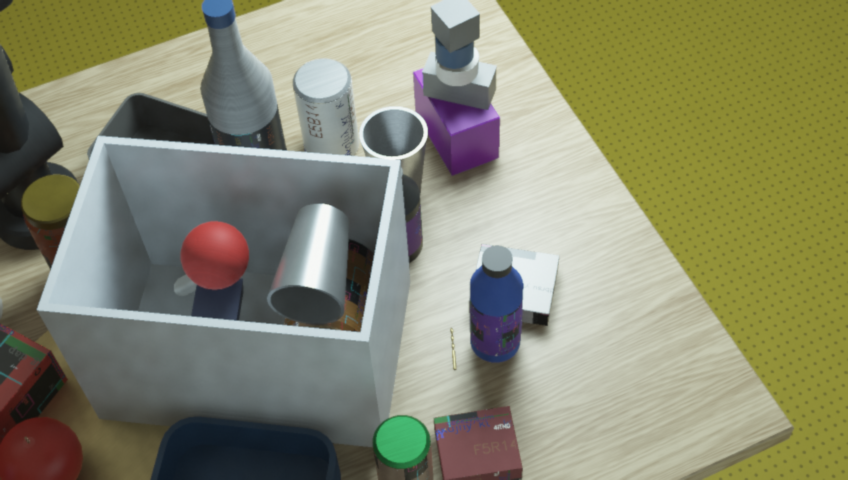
Query: Quick one: the ball at 214,255 nearer the lens than the can at 326,108? Return a boolean.
Result: true
Query: Find which of the bottle at 237,87 and the surface at 746,209 lies farther from the camera. Reply in plain English.
Result: It's the surface at 746,209.
Query: Is the gap between the camera and the block at 455,23 smaller than 60 cm? Return a boolean.
Result: false
